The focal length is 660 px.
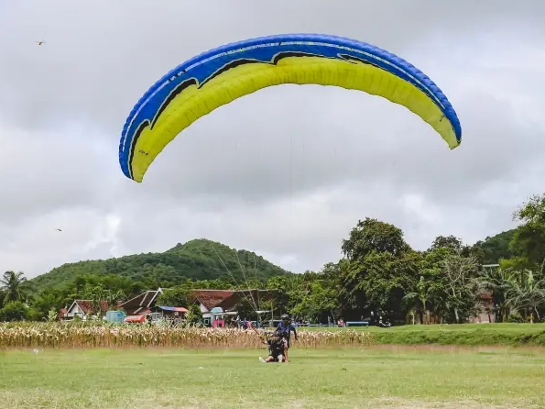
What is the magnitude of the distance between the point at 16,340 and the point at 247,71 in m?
22.4

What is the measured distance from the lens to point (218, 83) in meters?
11.5

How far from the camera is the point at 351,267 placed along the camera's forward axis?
53.7 meters

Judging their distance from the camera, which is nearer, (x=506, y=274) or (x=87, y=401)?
(x=87, y=401)

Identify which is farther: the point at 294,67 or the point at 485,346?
the point at 485,346

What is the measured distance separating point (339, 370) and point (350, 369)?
14.9 inches

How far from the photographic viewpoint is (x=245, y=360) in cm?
1980

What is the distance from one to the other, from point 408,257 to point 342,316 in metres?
7.98

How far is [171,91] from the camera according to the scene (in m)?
11.4

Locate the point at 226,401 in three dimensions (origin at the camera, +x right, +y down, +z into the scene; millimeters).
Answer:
(-591, 2527, 8514)

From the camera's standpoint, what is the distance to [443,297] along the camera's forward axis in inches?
2070

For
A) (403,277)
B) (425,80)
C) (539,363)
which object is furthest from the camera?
(403,277)

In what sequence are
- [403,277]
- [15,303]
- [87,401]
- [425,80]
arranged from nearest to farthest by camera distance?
[87,401], [425,80], [403,277], [15,303]

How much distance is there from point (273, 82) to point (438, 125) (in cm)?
294

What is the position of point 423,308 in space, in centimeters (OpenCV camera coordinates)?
(1205, 828, 5306)

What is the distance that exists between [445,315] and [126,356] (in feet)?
123

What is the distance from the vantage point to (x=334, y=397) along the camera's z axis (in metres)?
9.09

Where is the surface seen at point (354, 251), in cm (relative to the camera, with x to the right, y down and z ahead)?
(680, 388, 5474)

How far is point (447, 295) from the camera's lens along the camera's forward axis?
172 ft

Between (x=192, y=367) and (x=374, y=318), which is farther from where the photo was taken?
(x=374, y=318)

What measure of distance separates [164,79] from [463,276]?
47.3 meters

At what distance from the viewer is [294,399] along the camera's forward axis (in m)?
8.78

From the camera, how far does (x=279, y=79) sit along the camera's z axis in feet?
38.2
